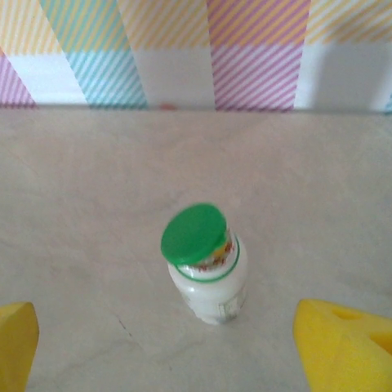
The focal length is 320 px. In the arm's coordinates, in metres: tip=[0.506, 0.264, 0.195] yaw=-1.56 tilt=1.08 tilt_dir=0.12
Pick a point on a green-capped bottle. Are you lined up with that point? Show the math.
Green-capped bottle: at (209, 282)
Where the gripper would land, going straight down: (209, 381)
Gap right in the picture ≈ 0.010 m
Gap up in the picture ≈ 0.041 m
Picture right, in the arm's axes = (cos(yaw), sin(yaw)) = (cos(-1.56), sin(-1.56)) = (0.011, -1.000)
Picture up, in the arm's axes = (-sin(yaw), cos(yaw)) = (1.000, 0.011)
Move = gap right × picture right + gap up × picture up = 0.010 × (0.011, -1.000) + 0.041 × (1.000, 0.011) = (0.041, -0.010) m
Goal = tip + move = (0.506, 0.264) + (0.041, -0.010) = (0.547, 0.254) m
Length of the move = √(0.041² + (-0.010)²) = 0.042 m
Lined up (within 0.02 m)? 0.042 ≥ 0.02, so no
